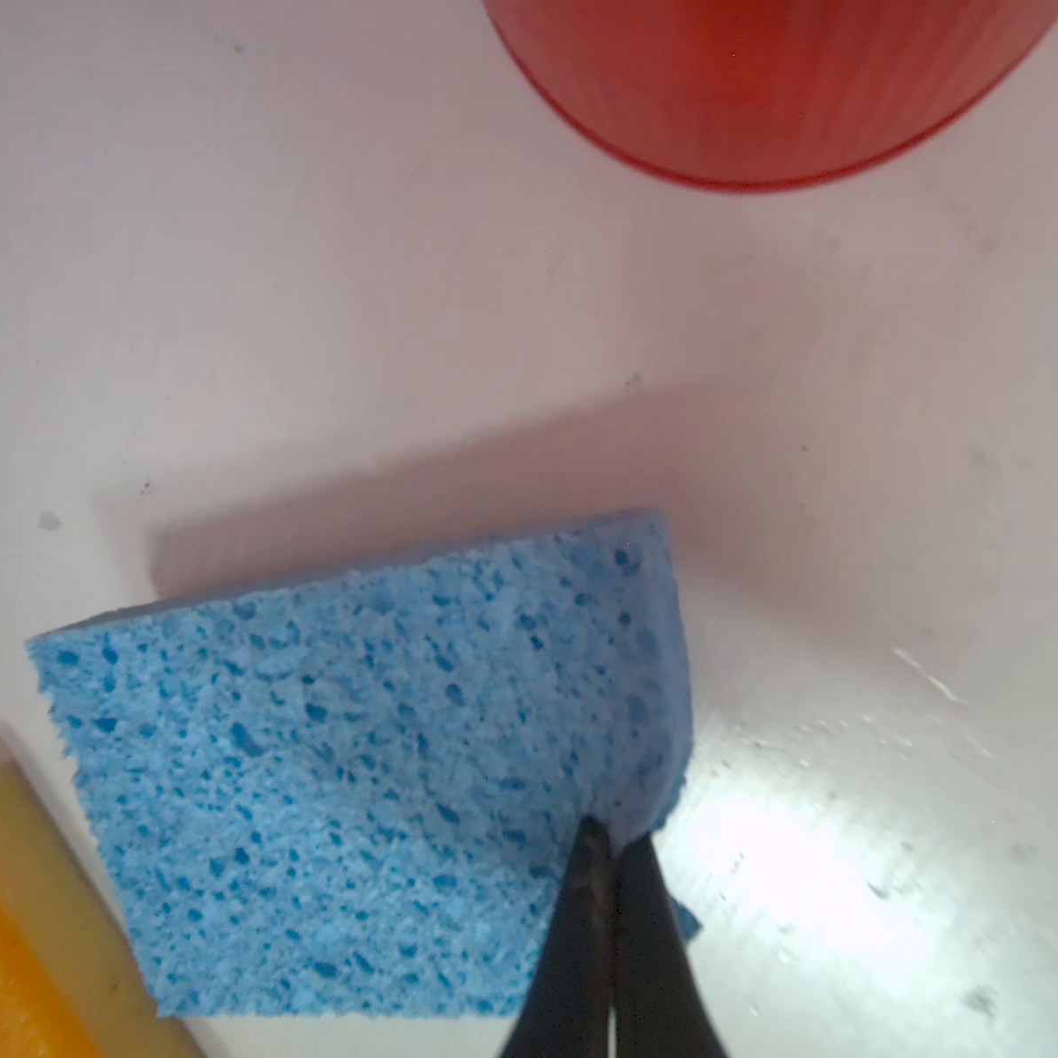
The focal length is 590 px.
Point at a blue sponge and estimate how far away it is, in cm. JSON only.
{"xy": [351, 747], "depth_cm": 10.4}
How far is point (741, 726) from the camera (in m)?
0.115
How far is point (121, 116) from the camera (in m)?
0.115
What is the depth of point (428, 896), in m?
0.106
